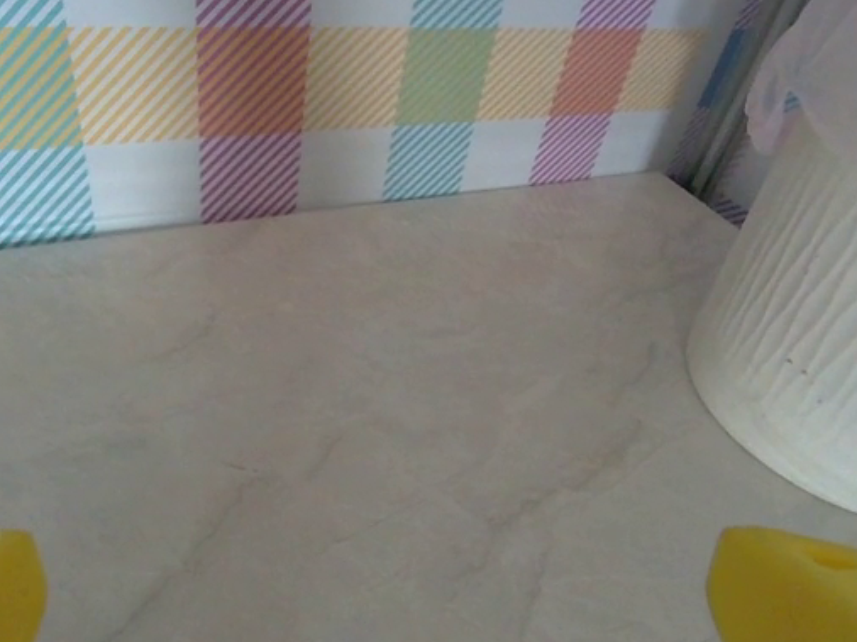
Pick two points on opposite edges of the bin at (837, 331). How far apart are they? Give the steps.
Physical span ≈ 30.5 cm
Edges: (803, 9), (803, 488)
Span in pixels = 488 - 9 = 479 px
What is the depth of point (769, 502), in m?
0.43
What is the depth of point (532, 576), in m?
0.37
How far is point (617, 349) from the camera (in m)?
0.53
